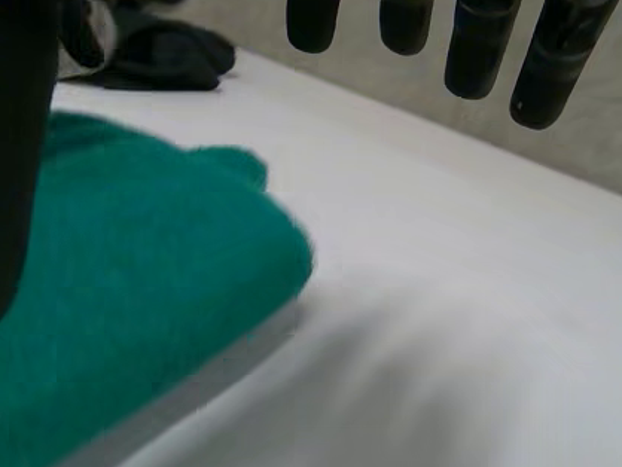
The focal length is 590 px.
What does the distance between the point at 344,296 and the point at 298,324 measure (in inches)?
1.48

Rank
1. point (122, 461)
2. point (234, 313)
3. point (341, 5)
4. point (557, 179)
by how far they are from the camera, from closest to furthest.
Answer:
point (122, 461) → point (234, 313) → point (557, 179) → point (341, 5)

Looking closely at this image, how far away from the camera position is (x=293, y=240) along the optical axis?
0.764 feet

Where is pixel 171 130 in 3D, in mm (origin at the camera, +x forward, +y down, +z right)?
(433, -76, -103)

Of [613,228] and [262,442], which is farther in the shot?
[613,228]

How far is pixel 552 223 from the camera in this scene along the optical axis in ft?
1.500

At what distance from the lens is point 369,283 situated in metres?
0.301

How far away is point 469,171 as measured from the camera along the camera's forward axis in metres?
0.531

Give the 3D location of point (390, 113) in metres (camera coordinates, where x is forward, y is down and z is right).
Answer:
(0.682, -0.137, 0.091)

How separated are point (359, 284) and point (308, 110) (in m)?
0.332

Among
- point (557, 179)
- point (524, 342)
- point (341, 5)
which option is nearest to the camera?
point (524, 342)

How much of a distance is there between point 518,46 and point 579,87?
7.5 cm

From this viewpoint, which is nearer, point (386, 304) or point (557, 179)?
point (386, 304)

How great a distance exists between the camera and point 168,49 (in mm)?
504

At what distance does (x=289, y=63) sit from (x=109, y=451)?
0.682 m

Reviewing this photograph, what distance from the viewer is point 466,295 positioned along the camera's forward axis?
31.5cm

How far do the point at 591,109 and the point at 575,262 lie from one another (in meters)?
0.275

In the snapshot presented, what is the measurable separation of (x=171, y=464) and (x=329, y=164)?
31.1 cm

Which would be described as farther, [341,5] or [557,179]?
[341,5]

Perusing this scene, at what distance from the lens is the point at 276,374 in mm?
222

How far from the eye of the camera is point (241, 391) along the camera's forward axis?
20.9 cm

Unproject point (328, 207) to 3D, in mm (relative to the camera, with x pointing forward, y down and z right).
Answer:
(376, -16, 11)

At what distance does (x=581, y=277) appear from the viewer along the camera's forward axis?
374 mm
